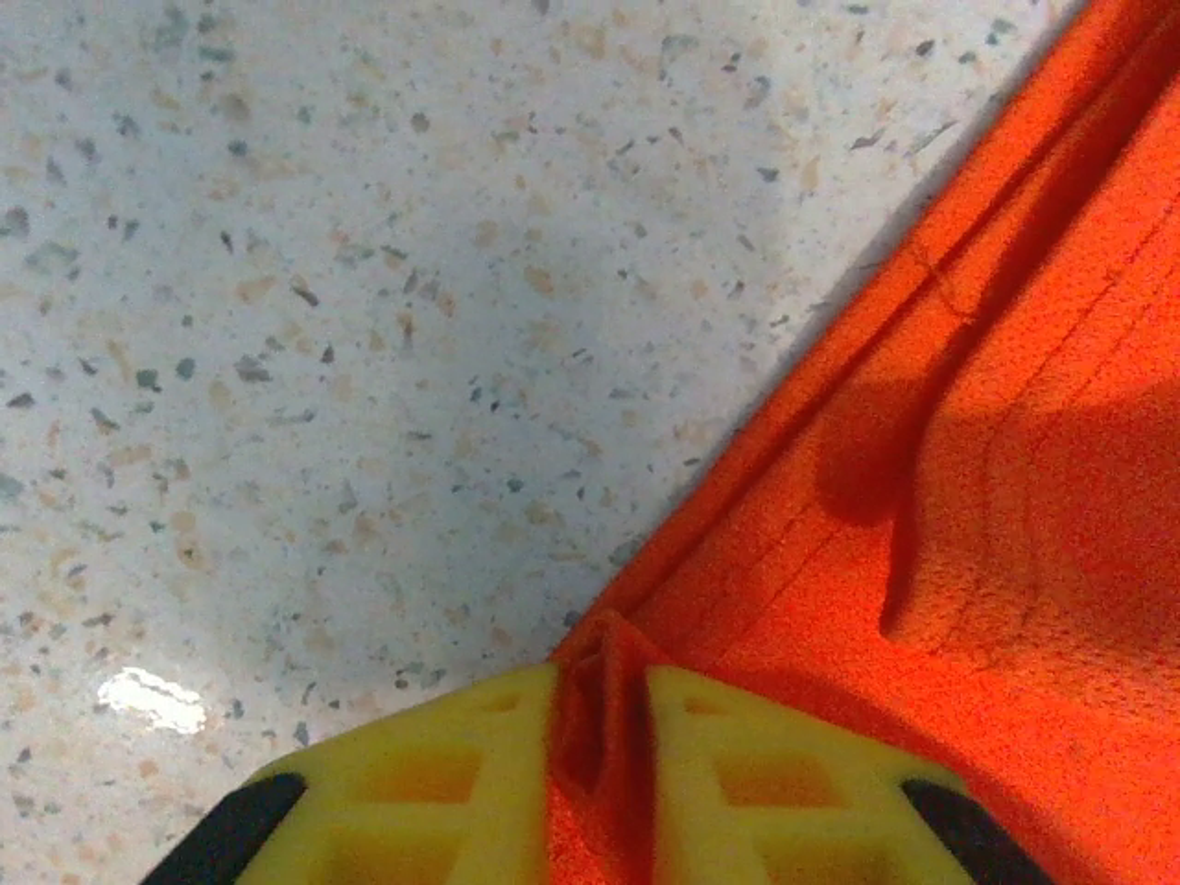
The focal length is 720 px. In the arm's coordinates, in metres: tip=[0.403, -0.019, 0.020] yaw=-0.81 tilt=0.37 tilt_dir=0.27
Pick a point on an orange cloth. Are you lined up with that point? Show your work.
Orange cloth: pixel (928, 554)
Spot straight below the gripper: (599, 705)
Error right in the image ≈ 0.037 m
Error up in the image ≈ 0.021 m
Image right, in the arm's axes = (cos(yaw), sin(yaw)) = (cos(-0.81), sin(-0.81)) = (0.689, -0.724)
Image up, in the arm's axes = (-sin(yaw), cos(yaw)) = (0.724, 0.689)
Move = error right * image right + error up * image up = 0.037 * (0.689, -0.724) + 0.021 * (0.724, 0.689) = (0.041, -0.012) m
Target = tip + move = (0.403, -0.019) + (0.041, -0.012) = (0.444, -0.031) m
Length of the move = sqrt(0.041^2 + (-0.012)^2) = 0.043 m
Lined up (within 0.02 m)? 0.043 >= 0.02, so no
